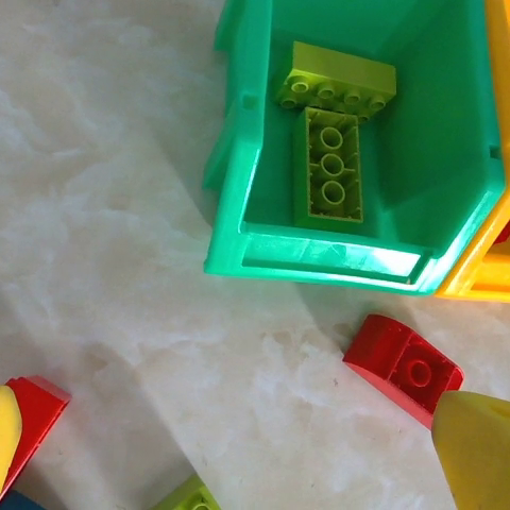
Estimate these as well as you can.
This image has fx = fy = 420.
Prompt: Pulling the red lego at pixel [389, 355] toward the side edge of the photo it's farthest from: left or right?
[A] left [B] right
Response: A

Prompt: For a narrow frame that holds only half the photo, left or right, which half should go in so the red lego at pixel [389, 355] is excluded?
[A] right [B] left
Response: B

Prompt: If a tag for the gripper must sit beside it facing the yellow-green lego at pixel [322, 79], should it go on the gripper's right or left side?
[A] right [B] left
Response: A

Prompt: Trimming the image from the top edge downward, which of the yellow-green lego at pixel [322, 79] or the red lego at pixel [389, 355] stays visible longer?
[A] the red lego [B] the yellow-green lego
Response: A

